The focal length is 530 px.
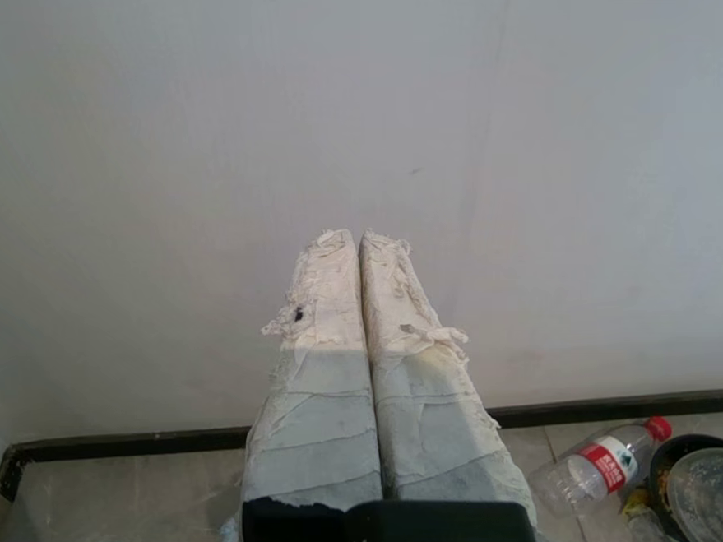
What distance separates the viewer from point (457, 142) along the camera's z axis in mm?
491

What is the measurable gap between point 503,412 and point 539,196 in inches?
15.66

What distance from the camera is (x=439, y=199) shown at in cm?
53.2

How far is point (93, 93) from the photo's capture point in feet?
1.36

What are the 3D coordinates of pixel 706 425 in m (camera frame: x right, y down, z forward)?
(0.513, 0.232, 0.835)

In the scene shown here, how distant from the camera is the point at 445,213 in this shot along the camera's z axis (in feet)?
1.79

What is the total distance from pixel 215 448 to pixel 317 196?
0.48 metres

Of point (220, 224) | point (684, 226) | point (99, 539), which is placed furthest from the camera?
point (99, 539)

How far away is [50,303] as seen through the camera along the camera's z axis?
0.57 metres

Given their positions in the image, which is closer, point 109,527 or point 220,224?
point 220,224

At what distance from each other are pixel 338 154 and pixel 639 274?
39.2 centimetres

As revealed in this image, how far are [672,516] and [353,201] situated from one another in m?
0.56

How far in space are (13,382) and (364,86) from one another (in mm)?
594

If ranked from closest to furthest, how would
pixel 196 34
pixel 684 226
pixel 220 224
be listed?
1. pixel 196 34
2. pixel 220 224
3. pixel 684 226

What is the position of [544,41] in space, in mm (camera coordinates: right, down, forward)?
(145, -183, 440)

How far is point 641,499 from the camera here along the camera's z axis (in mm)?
746

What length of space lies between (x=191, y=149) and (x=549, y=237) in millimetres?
378

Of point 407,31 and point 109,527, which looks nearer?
point 407,31

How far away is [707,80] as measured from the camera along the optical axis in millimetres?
483

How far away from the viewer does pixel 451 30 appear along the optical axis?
16.67 inches

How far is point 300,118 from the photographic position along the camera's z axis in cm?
45.4

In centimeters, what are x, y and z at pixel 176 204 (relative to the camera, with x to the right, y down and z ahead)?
(-17.9, -6.4, 49.8)
